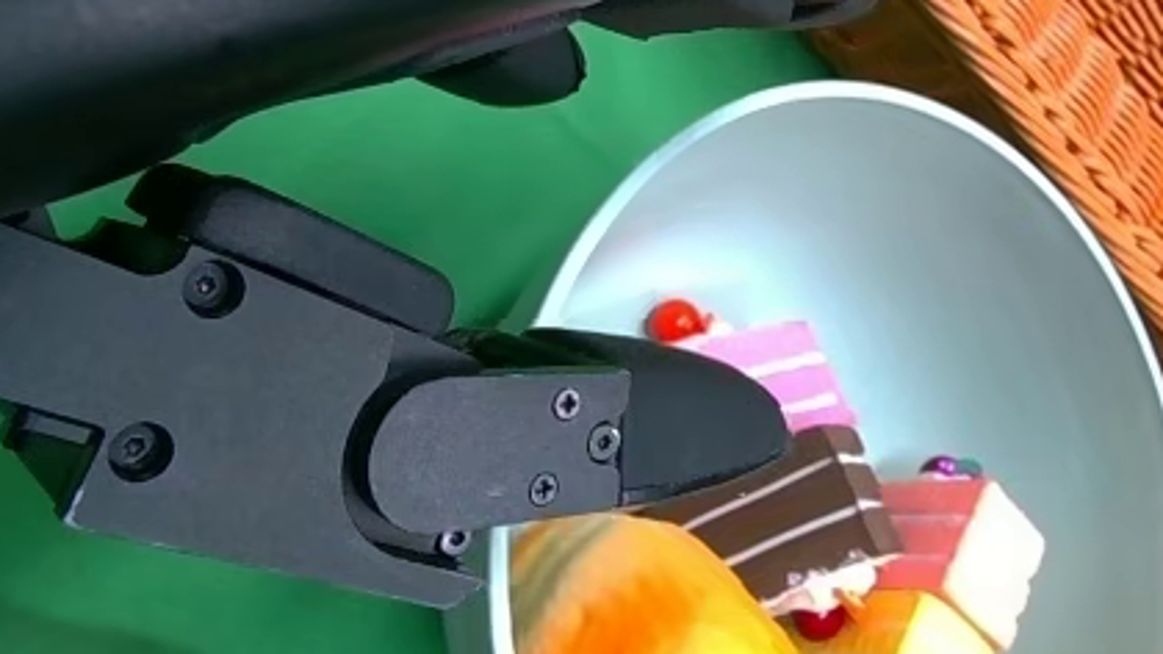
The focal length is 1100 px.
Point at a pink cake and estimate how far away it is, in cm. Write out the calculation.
Location: (973, 550)
Endpoints: (896, 528), (1031, 576)
Apparent size = √((1031 - 896)² + (576 - 528)²) = 143 px
Physical size ≈ 3.6 cm
Depth = focal length · physical size / apparent size = 1100 · 3.6 / 143 = 27.7 cm
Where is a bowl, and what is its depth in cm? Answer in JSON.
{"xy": [862, 211], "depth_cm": 30.5}
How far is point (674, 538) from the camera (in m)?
0.203
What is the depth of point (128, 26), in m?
0.066
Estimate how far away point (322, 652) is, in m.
0.258
